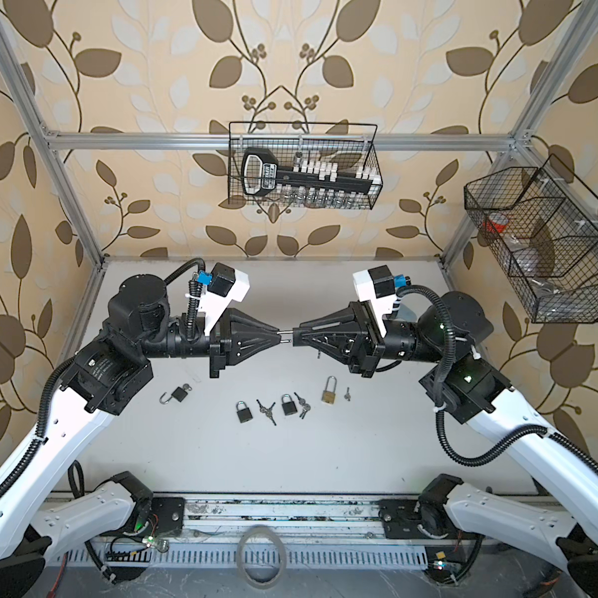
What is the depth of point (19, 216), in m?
0.871
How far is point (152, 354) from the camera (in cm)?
49.0
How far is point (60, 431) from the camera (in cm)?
41.0
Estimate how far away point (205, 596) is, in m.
0.678
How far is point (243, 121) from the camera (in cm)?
91.2
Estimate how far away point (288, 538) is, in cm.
73.5
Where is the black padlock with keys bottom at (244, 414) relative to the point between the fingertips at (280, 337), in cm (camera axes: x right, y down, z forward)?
-5.6, 22.9, 36.7
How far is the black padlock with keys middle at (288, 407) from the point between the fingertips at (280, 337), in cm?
44.0
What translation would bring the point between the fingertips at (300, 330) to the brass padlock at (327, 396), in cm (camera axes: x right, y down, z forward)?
12.3, 20.3, 39.6
